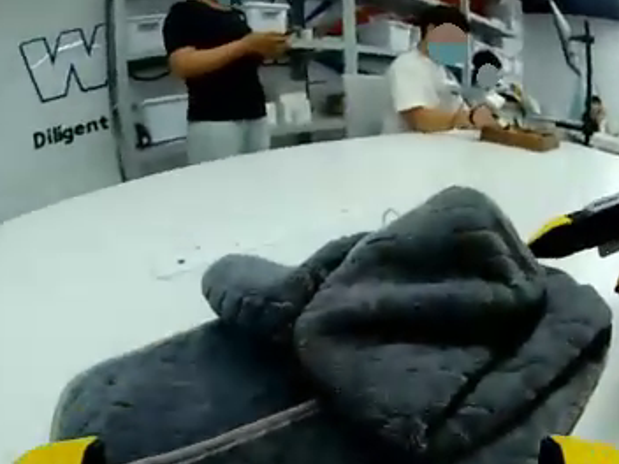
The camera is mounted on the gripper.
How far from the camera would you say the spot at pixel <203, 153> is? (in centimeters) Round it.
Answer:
134 cm.
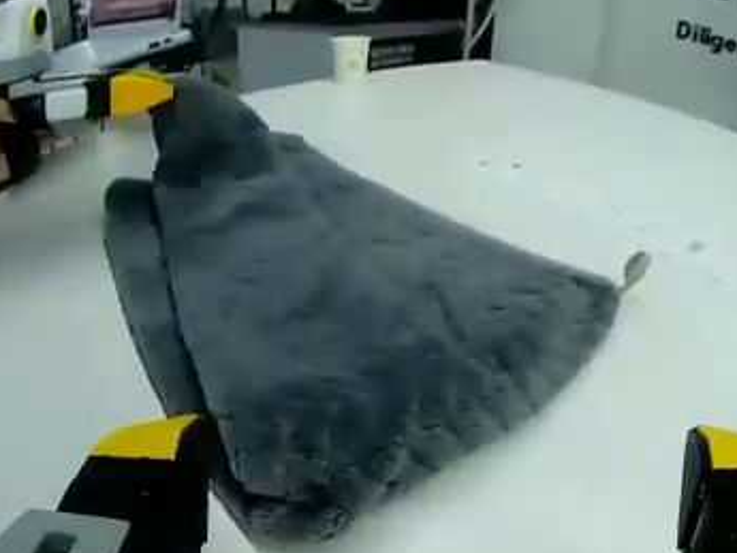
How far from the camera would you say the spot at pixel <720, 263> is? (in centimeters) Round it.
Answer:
29 cm.
